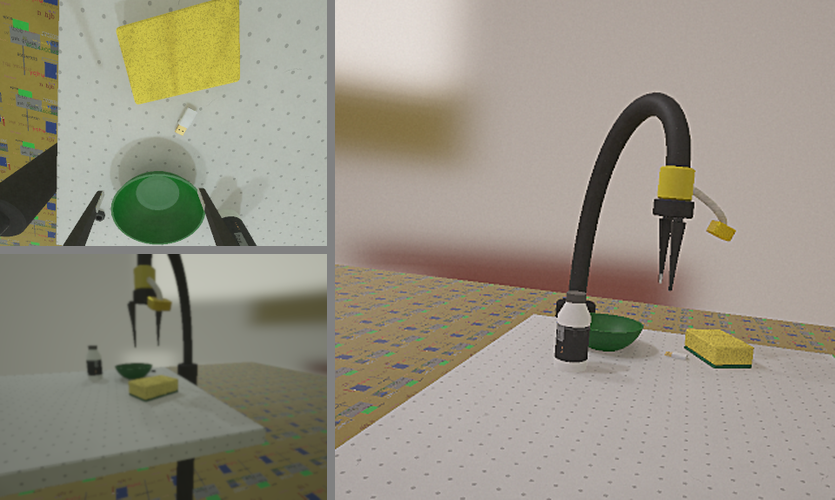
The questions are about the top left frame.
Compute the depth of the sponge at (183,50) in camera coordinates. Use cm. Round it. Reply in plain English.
Looking through the camera, the sponge at (183,50) is about 16 centimetres away.
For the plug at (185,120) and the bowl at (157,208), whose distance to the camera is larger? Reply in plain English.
Checking the plug at (185,120) against the bowl at (157,208), the farther from the camera turns out to be the bowl.
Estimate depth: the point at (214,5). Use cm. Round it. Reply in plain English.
The camera is separated from the point at (214,5) by 15 centimetres.
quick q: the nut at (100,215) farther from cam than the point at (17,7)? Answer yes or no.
No
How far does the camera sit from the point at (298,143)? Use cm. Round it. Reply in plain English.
The distance from the camera to the point at (298,143) is 24 centimetres.
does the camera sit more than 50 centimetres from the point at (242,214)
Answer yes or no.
No
